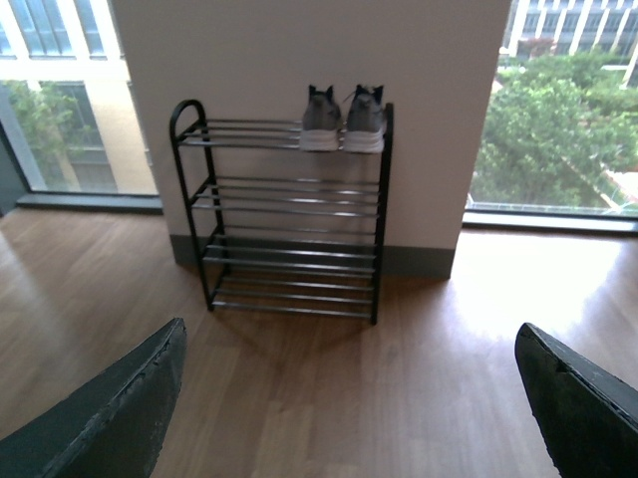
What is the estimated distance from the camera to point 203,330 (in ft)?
3.334

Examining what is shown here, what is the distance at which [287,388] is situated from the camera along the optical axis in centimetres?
86.6

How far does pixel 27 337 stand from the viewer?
1000 mm

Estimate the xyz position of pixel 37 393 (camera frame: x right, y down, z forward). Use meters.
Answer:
(-0.619, 0.330, 0.863)

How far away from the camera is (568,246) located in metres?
1.349

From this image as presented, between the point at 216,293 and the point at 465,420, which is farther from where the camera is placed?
the point at 216,293

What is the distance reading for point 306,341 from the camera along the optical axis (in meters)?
0.979

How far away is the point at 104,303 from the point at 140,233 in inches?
15.73

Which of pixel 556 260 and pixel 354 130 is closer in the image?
pixel 354 130

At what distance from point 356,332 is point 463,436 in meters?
0.337

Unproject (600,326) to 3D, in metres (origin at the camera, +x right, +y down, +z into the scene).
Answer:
(0.730, 0.214, 1.020)

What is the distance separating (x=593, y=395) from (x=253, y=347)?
94.3cm

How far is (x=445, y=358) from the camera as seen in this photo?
0.928 metres

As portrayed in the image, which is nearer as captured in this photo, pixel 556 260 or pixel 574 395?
pixel 574 395

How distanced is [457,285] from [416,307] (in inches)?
6.78

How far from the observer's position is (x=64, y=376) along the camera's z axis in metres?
0.899

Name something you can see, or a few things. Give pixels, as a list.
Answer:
- white wall [300, 49]
- rack [284, 223]

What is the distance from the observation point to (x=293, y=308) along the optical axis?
108.4cm
